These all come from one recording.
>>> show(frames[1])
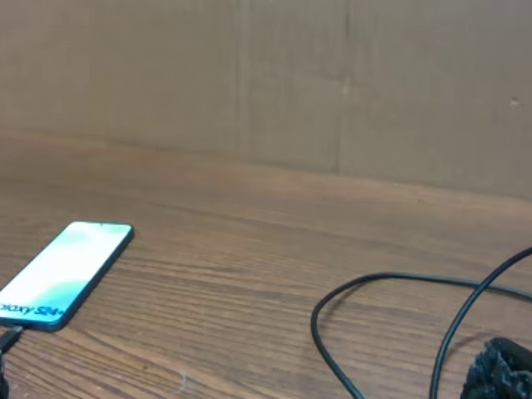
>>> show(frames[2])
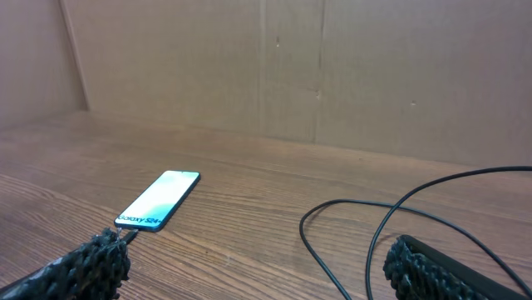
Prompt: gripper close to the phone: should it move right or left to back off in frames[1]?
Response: right

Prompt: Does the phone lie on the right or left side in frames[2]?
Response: left

